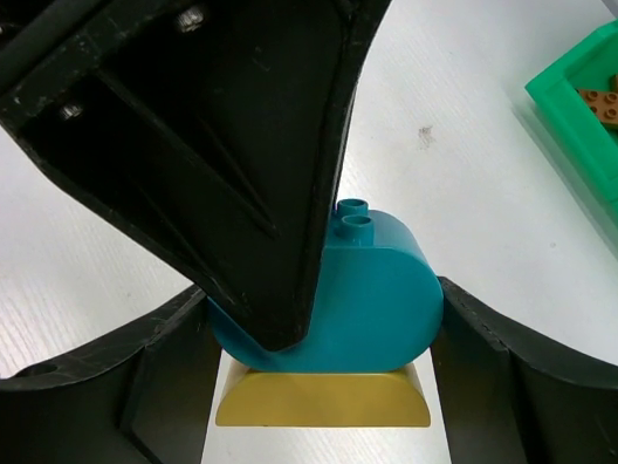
- the depth at the spot at (x=557, y=62)? In cm, please. A rough figure will do.
- Roughly 36 centimetres
- the depth at the spot at (x=348, y=270)? In cm, please. A rough figure will do.
- Roughly 12 centimetres
- the depth at the spot at (x=373, y=240)? In cm, please. A rough figure will do.
- Roughly 12 centimetres
- the depth at the spot at (x=177, y=430)? In cm, please. A rough figure will do.
- Roughly 10 centimetres
- the depth at the spot at (x=274, y=286)? In cm, please. A rough figure will do.
- Roughly 11 centimetres
- the depth at the spot at (x=523, y=363)? In cm, please. A rough figure will do.
- Roughly 8 centimetres
- Roughly how far is the spot at (x=373, y=240) from the spot at (x=557, y=62) in the actual scene? In cm, please. A rough figure will do.
- Roughly 33 centimetres
